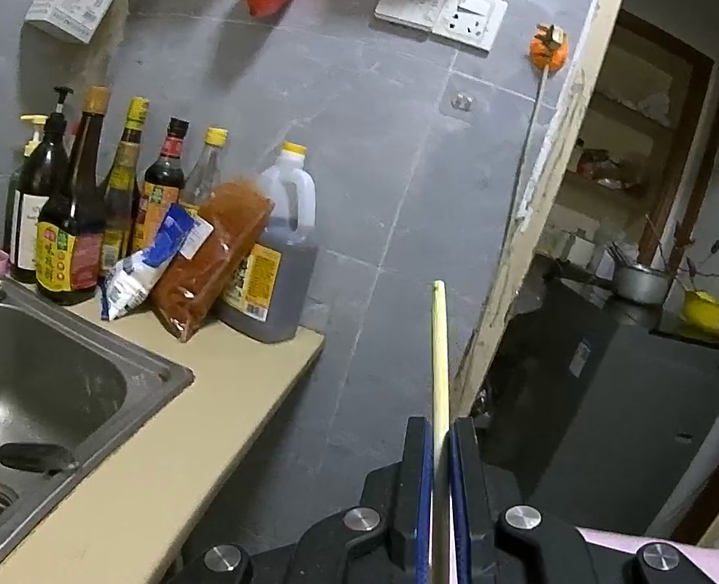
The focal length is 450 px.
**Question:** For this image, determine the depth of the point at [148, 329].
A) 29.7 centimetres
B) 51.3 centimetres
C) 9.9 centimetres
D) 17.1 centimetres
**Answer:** B)

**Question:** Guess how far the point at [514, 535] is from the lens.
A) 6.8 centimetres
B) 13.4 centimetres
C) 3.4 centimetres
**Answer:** A)

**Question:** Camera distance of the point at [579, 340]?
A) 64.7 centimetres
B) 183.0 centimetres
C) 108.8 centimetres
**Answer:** C)

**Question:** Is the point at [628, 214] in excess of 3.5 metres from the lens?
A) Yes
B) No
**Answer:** B)

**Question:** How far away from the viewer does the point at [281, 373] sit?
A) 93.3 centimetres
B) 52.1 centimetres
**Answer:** B)

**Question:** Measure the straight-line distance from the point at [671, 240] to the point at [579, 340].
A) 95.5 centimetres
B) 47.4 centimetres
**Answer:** A)

